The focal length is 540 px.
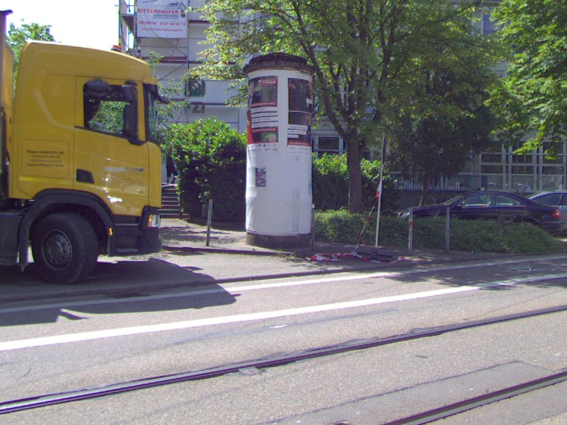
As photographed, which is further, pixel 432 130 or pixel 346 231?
pixel 432 130

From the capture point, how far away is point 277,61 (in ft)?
38.5

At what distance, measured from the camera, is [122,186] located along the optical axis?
26.8ft

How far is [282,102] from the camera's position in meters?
11.8

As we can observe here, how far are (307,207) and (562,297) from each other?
245 inches

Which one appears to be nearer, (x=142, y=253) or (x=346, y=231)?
(x=142, y=253)

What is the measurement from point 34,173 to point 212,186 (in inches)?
362

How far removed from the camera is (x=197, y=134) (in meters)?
17.5

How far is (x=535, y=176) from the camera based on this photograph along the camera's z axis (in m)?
31.3

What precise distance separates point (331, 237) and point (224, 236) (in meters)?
2.69

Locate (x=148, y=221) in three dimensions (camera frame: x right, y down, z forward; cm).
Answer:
(-211, 13, 827)

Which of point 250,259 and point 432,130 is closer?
point 250,259

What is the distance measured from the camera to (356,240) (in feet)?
43.5

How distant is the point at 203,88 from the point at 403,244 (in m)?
17.0

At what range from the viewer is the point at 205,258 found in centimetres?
1050

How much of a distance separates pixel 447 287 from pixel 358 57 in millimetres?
6252

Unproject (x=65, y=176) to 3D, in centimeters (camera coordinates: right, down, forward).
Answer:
(-324, -51, 779)

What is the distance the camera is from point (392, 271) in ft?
31.5

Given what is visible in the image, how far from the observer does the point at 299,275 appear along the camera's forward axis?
28.6ft

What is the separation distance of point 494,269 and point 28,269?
7.83 metres

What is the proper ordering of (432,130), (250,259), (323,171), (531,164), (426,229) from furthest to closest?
(531,164) → (432,130) → (323,171) → (426,229) → (250,259)

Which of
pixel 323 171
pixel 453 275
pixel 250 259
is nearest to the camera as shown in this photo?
pixel 453 275

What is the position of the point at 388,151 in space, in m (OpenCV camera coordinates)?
(4.06, -2.31, 21.05)
